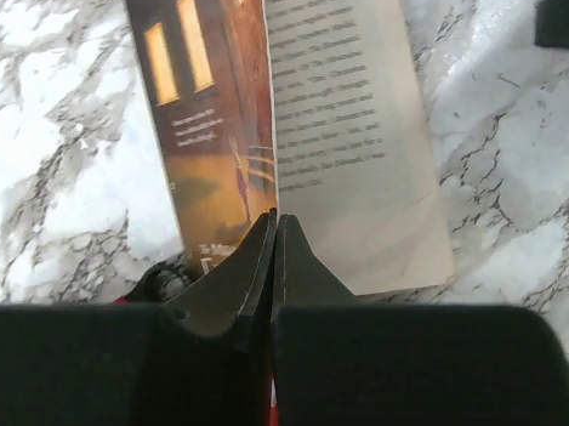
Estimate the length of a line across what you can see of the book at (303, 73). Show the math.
Physical size ≈ 13.0 cm
Edges: (151, 107), (408, 51)
Size in pixels = √((408 - 151)² + (107 - 51)²) = 263 px
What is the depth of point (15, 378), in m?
0.03
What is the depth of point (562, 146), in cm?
20.8
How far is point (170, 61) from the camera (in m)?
0.23
